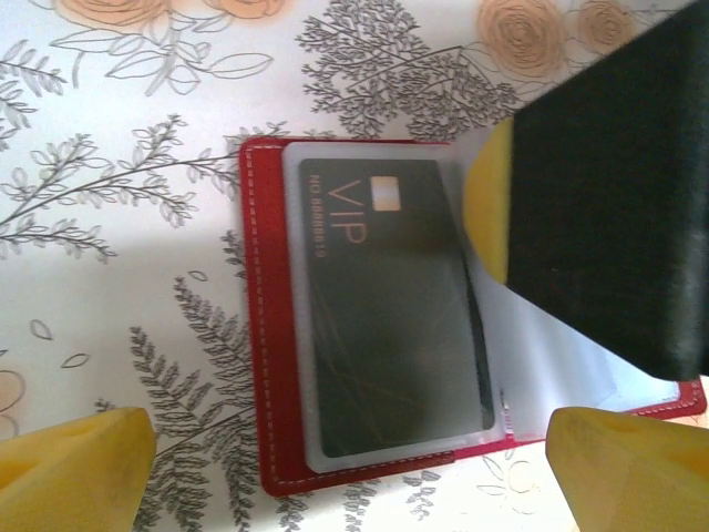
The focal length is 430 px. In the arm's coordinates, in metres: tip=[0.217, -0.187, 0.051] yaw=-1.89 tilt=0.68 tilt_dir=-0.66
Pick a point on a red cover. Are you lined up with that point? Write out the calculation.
Red cover: pixel (286, 476)
Where the gripper would land if it went straight down: (339, 408)
Error right in the picture ≈ -0.014 m
Error up in the picture ≈ -0.018 m
Picture right, in the arm's axes = (cos(yaw), sin(yaw)) = (cos(-1.89), sin(-1.89)) = (-0.314, -0.949)
Picture up, in the arm's axes = (-sin(yaw), cos(yaw)) = (0.949, -0.314)
Move = error right × picture right + error up × picture up = -0.014 × (-0.314, -0.949) + (-0.018) × (0.949, -0.314) = (-0.013, 0.019) m
Goal = tip + move = (0.217, -0.187) + (-0.013, 0.019) = (0.204, -0.168) m
Distance to move = √((-0.013)² + 0.019²) = 0.023 m
Lined up (within 0.02 m)? 0.023 ≥ 0.02, so no
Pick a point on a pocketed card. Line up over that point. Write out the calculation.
Pocketed card: pixel (392, 365)
Where the gripper would land if it went straight down: (339, 408)
Error right in the picture ≈ 0.015 m
Error up in the picture ≈ 0.011 m
Picture right, in the arm's axes = (cos(yaw), sin(yaw)) = (cos(-1.89), sin(-1.89)) = (-0.314, -0.949)
Picture up, in the arm's axes = (-sin(yaw), cos(yaw)) = (0.949, -0.314)
Move = error right × picture right + error up × picture up = 0.015 × (-0.314, -0.949) + 0.011 × (0.949, -0.314) = (0.006, -0.018) m
Goal = tip + move = (0.217, -0.187) + (0.006, -0.018) = (0.223, -0.205) m
Distance to move = √(0.006² + (-0.018)²) = 0.019 m
Lined up before moving (within 0.02 m)? 0.019 < 0.02, so yes
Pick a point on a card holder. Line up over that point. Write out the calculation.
Card holder: pixel (530, 377)
Where the gripper would land if it went straight down: (339, 408)
Error right in the picture ≈ 0.061 m
Error up in the picture ≈ 0.006 m
Picture right, in the arm's axes = (cos(yaw), sin(yaw)) = (cos(-1.89), sin(-1.89)) = (-0.314, -0.949)
Picture up, in the arm's axes = (-sin(yaw), cos(yaw)) = (0.949, -0.314)
Move = error right × picture right + error up × picture up = 0.061 × (-0.314, -0.949) + 0.006 × (0.949, -0.314) = (-0.013, -0.060) m
Goal = tip + move = (0.217, -0.187) + (-0.013, -0.060) = (0.204, -0.247) m
Distance to move = √((-0.013)² + (-0.060)²) = 0.061 m
Lined up before moving (within 0.02 m)? 0.061 ≥ 0.02, so no
